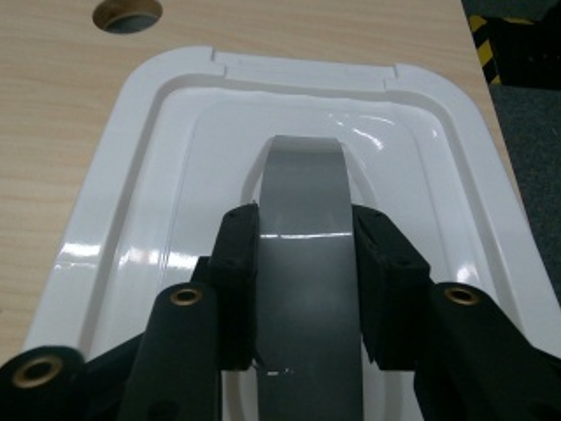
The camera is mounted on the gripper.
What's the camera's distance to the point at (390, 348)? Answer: Roughly 3.2 in.
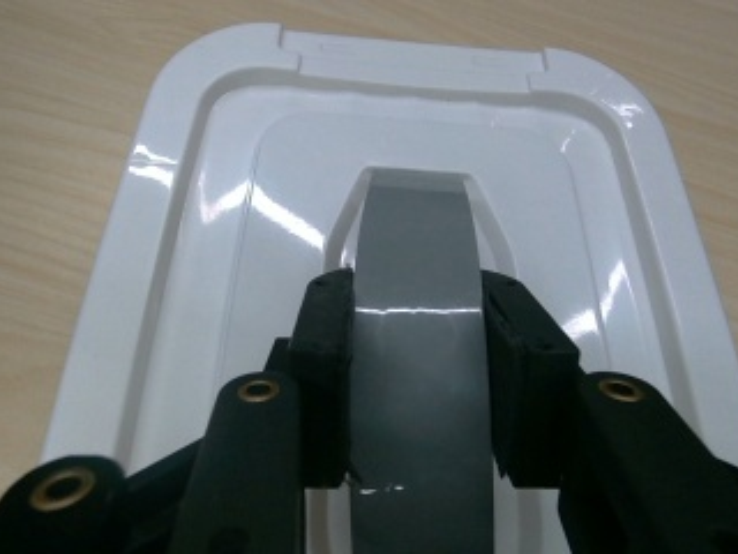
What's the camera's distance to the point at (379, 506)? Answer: Roughly 3.3 in.
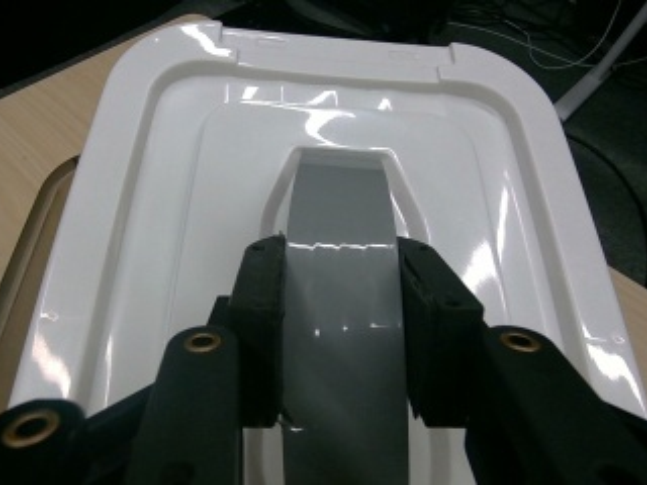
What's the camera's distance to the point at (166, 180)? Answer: Roughly 5.3 in.
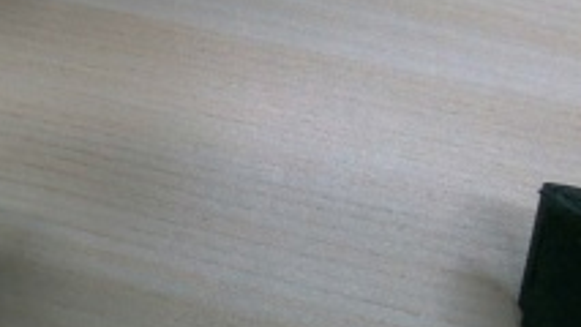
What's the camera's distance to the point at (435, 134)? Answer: Roughly 4.8 in.
